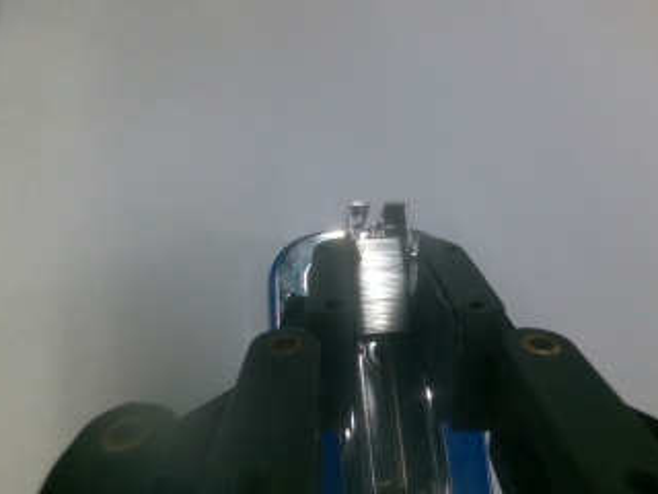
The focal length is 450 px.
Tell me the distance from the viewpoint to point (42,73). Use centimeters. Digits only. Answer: 17.4
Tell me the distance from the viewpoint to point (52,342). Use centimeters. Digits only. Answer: 13.4
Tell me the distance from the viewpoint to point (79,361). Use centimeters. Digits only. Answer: 13.2
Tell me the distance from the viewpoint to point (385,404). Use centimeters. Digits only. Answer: 8.6
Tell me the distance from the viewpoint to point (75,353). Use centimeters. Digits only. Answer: 13.3
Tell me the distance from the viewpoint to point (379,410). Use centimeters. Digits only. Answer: 8.6
